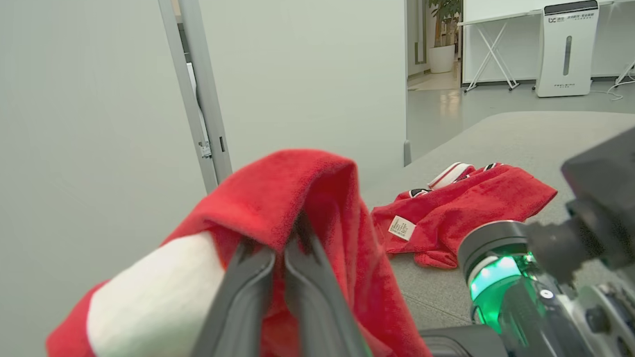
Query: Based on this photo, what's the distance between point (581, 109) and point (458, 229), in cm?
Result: About 291.0 centimetres
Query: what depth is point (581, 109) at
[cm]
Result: About 272.6 centimetres
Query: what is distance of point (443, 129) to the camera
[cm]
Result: About 261.3 centimetres
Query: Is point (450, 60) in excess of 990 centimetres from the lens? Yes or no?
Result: No
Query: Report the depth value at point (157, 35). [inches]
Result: About 23.8 inches
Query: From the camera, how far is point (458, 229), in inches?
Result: About 18.0 inches
